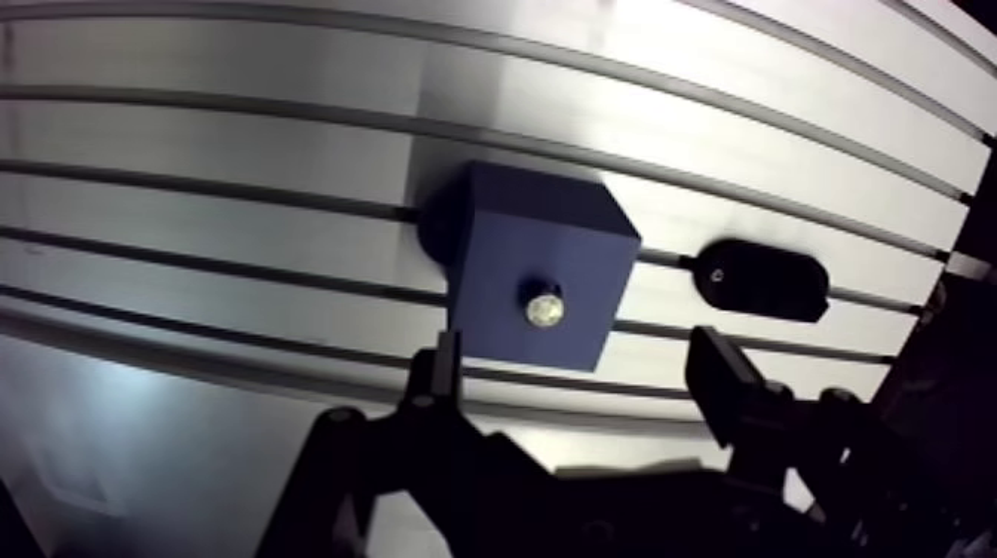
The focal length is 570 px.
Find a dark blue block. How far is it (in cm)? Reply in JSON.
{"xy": [552, 236], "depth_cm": 23.9}
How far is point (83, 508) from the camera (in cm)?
41.8
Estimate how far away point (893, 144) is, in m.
0.289
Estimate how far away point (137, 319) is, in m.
0.334
